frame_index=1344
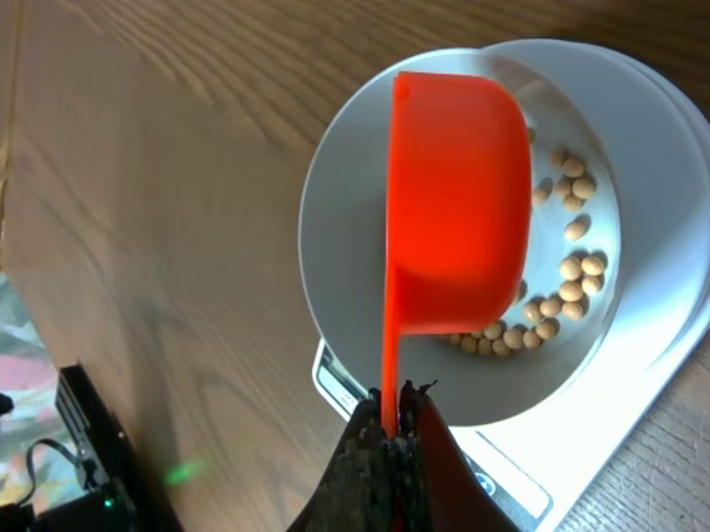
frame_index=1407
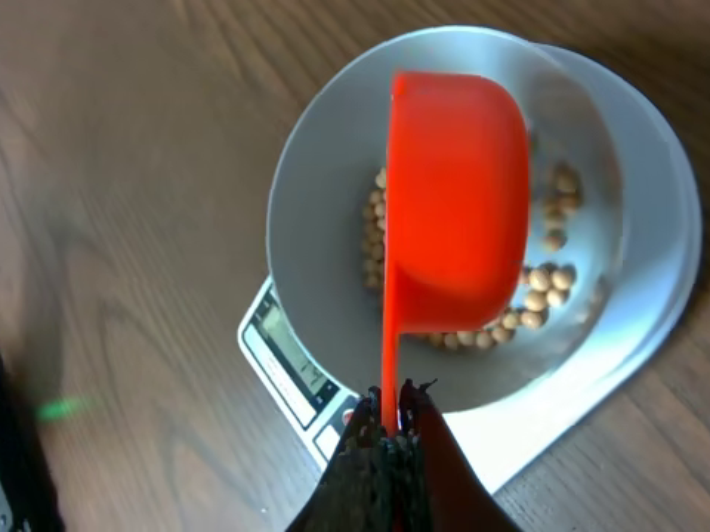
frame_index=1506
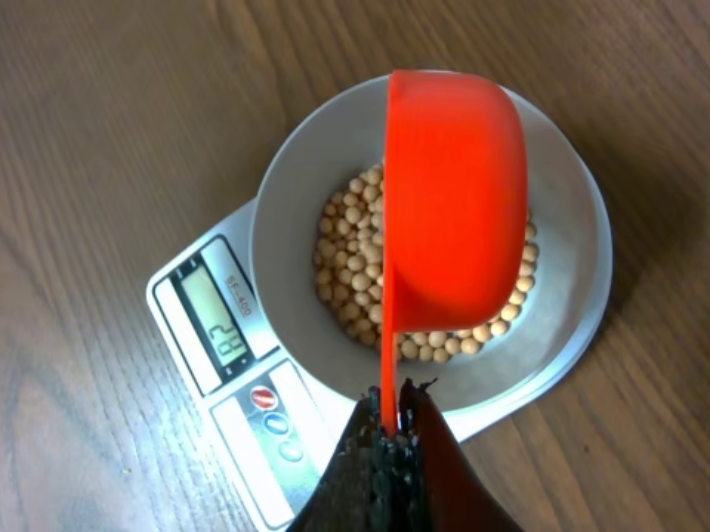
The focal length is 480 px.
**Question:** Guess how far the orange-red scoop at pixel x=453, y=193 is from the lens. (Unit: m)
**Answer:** 0.092

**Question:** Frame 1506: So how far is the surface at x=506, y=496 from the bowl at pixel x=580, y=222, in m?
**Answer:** 0.141

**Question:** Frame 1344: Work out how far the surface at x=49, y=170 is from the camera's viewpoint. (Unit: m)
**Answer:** 0.639

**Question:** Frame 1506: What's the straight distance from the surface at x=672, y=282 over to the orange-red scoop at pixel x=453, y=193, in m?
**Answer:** 0.176

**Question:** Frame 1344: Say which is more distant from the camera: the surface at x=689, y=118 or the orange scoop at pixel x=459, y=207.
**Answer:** surface at x=689, y=118

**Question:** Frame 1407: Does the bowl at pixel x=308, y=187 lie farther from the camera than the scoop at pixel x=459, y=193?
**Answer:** Yep.

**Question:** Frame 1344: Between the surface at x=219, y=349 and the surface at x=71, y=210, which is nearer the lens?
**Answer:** surface at x=219, y=349

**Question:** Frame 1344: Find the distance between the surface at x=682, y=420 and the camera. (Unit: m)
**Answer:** 0.177

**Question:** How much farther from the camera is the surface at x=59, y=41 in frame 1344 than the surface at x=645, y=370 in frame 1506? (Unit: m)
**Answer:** 0.375

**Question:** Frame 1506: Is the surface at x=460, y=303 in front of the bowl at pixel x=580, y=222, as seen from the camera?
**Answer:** Yep.

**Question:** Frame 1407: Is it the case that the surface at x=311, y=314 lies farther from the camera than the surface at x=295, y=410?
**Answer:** Nope.

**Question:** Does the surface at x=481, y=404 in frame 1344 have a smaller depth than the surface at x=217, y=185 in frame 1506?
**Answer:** Yep.

